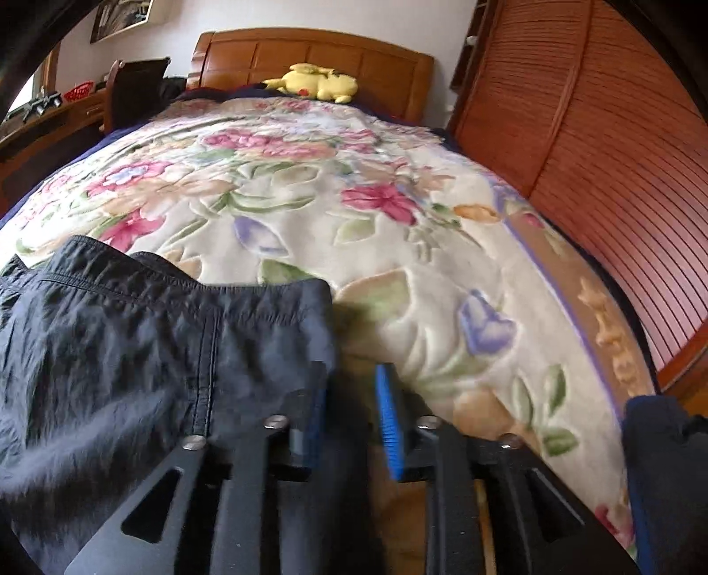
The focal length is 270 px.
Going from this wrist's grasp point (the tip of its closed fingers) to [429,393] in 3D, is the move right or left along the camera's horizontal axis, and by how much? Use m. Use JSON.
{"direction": "right", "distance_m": 0.053}

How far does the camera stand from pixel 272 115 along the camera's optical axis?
3.124 feet

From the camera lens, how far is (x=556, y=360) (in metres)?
0.234

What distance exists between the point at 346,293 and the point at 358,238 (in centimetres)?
10.0

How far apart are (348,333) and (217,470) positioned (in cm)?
16.9

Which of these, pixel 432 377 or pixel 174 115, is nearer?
pixel 432 377

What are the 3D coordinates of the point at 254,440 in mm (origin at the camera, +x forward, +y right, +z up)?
(67, -28, -37)

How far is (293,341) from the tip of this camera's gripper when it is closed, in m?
0.064

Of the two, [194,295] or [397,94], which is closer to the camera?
[194,295]

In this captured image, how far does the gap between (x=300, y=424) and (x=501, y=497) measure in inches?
2.38

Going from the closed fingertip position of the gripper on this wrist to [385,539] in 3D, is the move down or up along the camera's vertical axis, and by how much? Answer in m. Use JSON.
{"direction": "down", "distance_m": 0.094}

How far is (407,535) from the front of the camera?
11.7 cm

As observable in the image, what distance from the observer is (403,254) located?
12.38 inches

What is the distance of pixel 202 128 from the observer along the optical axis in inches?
27.66

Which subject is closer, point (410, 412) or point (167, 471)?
point (167, 471)

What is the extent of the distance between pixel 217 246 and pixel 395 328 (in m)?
0.211

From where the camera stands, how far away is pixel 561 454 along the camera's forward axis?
163 millimetres

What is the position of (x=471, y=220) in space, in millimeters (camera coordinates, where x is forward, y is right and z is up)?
(424, 195, 145)

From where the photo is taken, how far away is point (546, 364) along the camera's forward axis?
230 mm

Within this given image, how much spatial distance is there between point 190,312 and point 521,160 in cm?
105.9

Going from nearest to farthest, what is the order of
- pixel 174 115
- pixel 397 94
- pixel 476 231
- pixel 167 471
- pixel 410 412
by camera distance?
pixel 167 471 → pixel 410 412 → pixel 476 231 → pixel 174 115 → pixel 397 94

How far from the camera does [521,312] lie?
0.913 feet

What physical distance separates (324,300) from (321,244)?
0.128m

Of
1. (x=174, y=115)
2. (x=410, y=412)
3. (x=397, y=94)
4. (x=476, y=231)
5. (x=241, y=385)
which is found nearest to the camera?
(x=410, y=412)

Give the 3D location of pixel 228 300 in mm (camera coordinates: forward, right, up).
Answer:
(199, -96, 5)

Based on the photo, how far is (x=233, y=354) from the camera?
0.167m

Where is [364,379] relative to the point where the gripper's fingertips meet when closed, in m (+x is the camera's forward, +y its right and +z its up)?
(0.068, 0.006, -0.016)
